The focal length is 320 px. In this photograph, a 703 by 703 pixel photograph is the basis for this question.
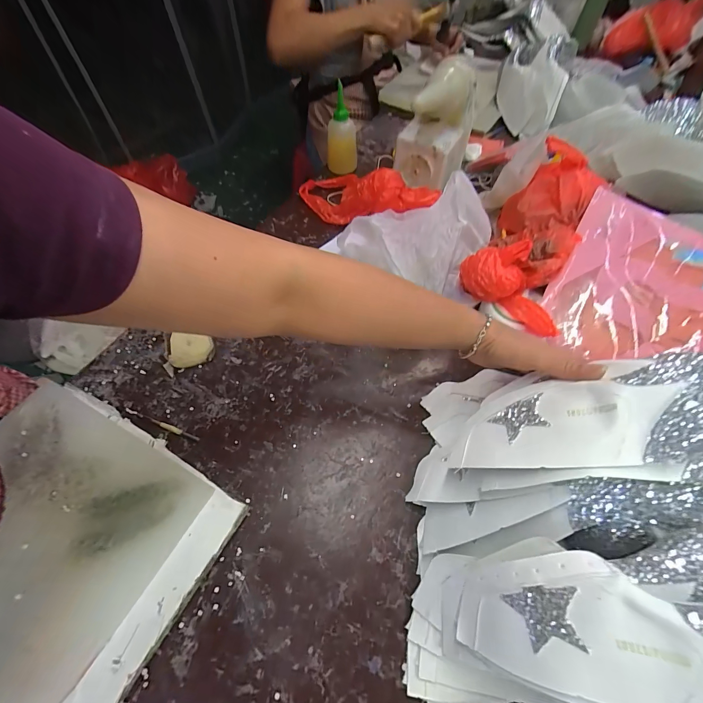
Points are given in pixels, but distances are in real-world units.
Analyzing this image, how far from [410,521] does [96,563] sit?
1.039ft

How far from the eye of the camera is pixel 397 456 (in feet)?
1.332

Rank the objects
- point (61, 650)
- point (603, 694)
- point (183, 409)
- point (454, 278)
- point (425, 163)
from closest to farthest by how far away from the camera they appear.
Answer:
point (603, 694)
point (61, 650)
point (183, 409)
point (454, 278)
point (425, 163)

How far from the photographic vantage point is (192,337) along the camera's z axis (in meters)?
0.468

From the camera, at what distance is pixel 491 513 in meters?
0.305

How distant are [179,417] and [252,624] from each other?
0.821 feet

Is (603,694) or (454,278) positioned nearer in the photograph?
(603,694)

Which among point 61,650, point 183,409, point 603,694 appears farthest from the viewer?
point 183,409

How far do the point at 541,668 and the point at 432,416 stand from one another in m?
0.244

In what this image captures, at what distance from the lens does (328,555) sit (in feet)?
1.159

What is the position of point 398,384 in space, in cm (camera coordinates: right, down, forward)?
(6.8, 4.7, 46.3)

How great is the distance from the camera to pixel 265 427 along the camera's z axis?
0.427 meters

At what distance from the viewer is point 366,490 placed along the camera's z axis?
38.5 cm

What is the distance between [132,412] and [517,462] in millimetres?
464

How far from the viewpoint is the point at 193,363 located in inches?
18.40

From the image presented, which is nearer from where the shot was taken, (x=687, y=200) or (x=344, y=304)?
(x=344, y=304)

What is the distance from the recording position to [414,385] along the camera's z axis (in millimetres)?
460

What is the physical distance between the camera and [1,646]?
277 millimetres

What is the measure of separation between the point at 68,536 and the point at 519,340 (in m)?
0.488

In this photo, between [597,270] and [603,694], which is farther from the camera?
[597,270]

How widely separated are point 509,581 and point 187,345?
18.16 inches

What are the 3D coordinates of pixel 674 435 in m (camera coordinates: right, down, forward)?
(0.234, 0.060, 0.235)

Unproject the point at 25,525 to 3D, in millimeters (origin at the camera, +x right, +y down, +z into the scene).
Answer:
(-327, 174, 325)
